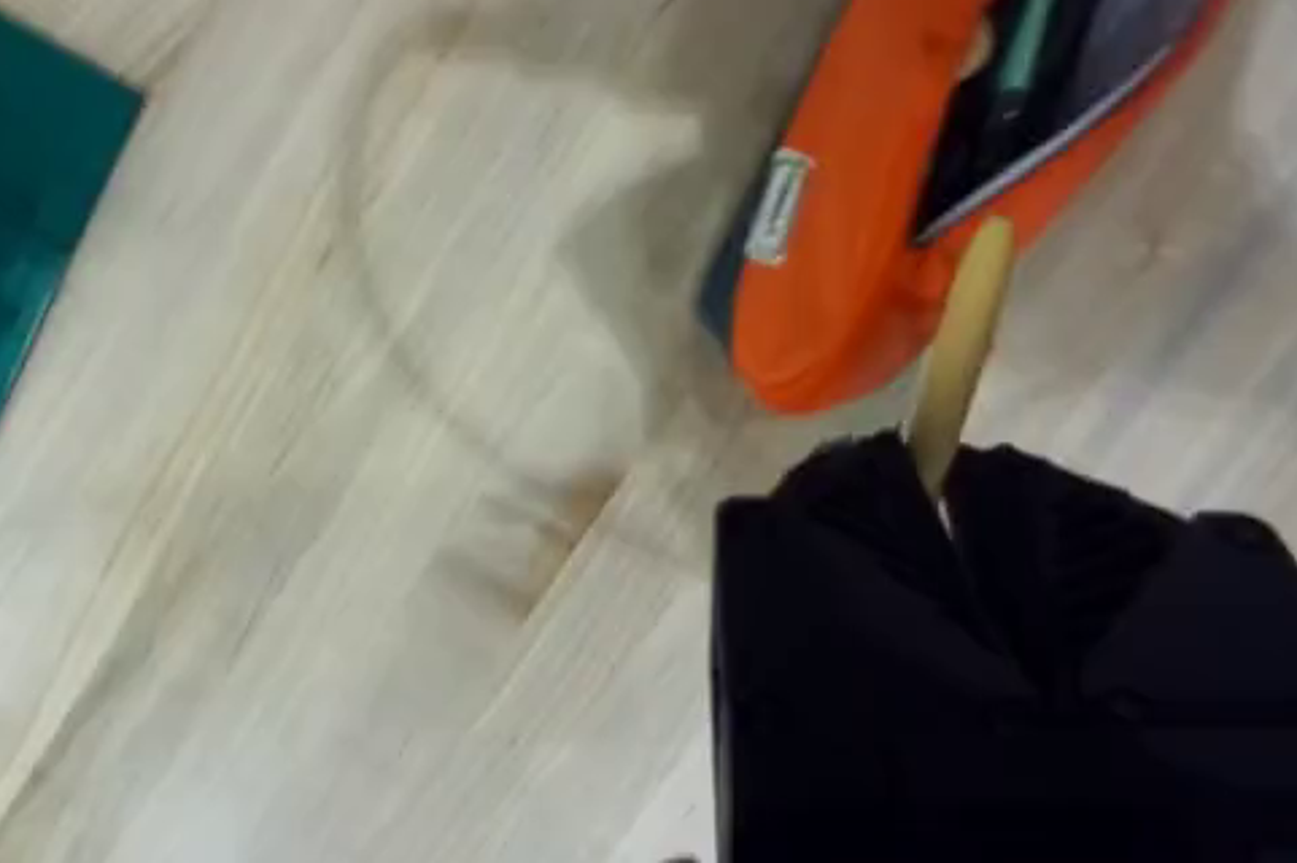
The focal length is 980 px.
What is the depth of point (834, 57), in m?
0.320
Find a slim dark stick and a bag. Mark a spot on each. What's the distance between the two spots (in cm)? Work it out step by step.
Slim dark stick: at (1028, 33), depth ≈ 34.0 cm
Bag: at (837, 190), depth ≈ 30.6 cm
Gap across the image ≈ 9.4 cm
Depth gap = 34.0 - 30.6 = 3.4 cm
Distance = √(gap across the image² + depth gap²) = √(9.4² + 3.4²) = 10.0 cm
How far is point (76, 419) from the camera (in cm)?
39.0
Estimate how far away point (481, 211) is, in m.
0.379
